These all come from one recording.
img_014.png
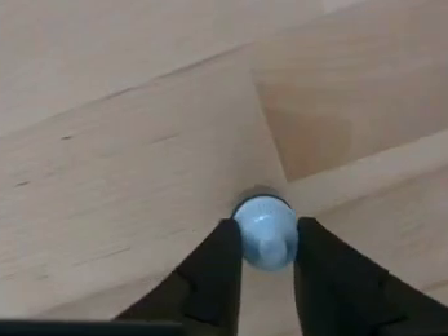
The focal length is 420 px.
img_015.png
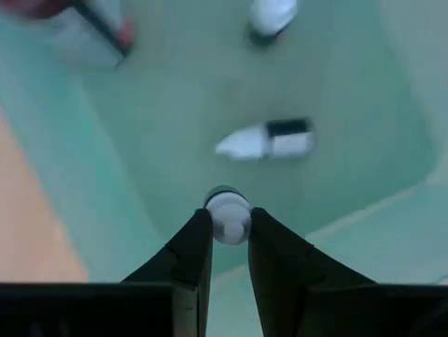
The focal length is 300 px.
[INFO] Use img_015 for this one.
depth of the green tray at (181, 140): 0.170 m
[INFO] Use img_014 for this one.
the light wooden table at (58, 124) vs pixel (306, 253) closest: Pixel (306, 253)
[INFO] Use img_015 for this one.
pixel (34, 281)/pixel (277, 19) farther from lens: Pixel (34, 281)
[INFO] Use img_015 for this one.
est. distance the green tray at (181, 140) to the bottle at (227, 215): 0.082 m
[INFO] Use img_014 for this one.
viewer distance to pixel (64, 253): 0.137 m
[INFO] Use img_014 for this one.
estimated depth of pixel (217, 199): 0.134 m
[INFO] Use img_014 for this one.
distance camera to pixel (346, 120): 0.131 m
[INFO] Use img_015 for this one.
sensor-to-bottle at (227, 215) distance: 0.098 m
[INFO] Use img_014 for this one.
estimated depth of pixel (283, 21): 0.131 m
